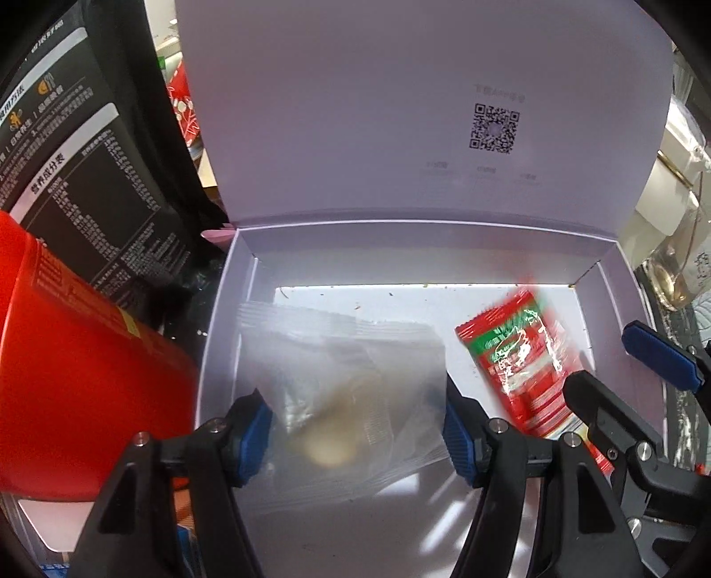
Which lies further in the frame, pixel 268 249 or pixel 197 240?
pixel 197 240

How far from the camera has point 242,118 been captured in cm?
7.4

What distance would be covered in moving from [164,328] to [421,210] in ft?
0.539

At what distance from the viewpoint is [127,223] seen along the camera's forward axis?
94 mm

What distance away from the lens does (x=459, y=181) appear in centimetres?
9.4

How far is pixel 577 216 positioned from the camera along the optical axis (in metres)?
0.097

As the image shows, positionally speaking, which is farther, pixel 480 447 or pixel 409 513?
pixel 409 513

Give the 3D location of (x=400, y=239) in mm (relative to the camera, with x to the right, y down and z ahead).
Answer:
(21, -27, 119)

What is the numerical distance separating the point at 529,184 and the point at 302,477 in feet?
0.502

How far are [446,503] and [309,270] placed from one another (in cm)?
14.1

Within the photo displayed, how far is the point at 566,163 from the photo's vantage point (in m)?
0.078

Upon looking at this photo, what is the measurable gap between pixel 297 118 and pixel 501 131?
0.073 meters

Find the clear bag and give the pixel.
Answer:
[342, 383]

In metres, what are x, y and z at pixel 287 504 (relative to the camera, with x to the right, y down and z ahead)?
(-0.029, 0.088, 0.091)

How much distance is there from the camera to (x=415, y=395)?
93mm

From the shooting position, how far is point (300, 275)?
14.4cm

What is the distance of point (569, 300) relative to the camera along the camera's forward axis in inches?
5.69

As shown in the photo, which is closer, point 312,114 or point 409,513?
point 312,114

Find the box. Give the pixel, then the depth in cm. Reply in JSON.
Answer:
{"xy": [445, 236], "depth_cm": 11.6}
